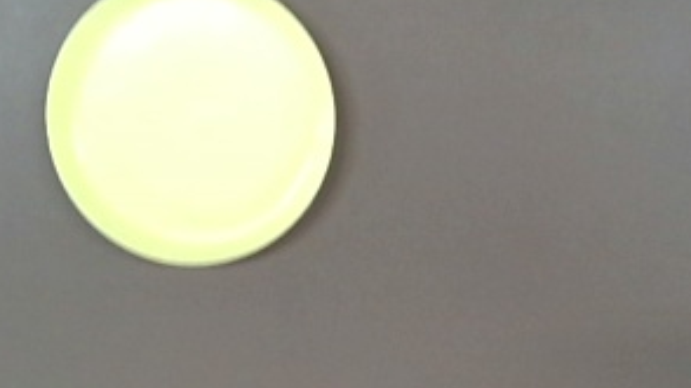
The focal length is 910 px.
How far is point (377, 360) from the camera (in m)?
0.612
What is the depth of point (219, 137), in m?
0.596
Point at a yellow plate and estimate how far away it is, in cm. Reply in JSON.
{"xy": [191, 97], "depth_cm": 59.4}
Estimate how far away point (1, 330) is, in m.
0.621
